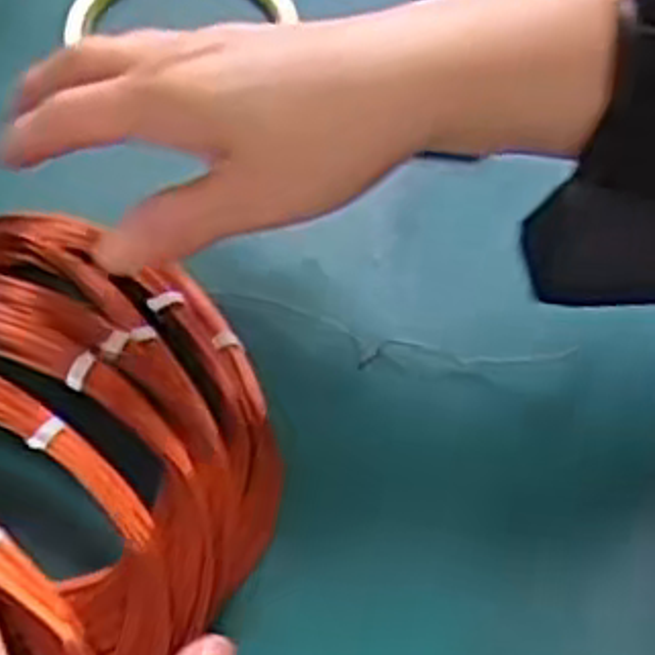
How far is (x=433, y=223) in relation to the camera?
46.7 centimetres

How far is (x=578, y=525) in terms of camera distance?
411 millimetres

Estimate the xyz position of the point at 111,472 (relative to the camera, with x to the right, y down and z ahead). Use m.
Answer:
(-0.065, 0.043, 0.391)

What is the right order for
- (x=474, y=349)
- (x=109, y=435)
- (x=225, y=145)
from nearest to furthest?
(x=225, y=145) < (x=109, y=435) < (x=474, y=349)

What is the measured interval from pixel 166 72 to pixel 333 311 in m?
0.12

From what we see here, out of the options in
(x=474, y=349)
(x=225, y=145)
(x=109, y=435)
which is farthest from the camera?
(x=474, y=349)

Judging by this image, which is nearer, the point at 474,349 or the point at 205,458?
the point at 205,458

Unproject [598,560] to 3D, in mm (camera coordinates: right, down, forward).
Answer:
(85, 73, 404)

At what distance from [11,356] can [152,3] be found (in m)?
0.20

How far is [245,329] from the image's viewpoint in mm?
441

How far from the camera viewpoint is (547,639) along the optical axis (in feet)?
1.29

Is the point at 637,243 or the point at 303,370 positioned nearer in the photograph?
the point at 637,243

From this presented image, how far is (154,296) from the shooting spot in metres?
0.43

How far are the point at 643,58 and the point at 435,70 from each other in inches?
2.32

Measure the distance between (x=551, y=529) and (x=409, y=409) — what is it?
0.06 m

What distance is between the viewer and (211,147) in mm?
363

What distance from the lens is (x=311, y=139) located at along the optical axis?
1.173 ft

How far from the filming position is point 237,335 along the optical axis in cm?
44.0

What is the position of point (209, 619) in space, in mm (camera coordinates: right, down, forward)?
(-35, 86, 389)

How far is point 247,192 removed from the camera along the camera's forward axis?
367mm

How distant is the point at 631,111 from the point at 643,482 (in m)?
0.13

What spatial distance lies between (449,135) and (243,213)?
0.06m

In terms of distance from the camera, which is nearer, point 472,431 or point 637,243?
point 637,243
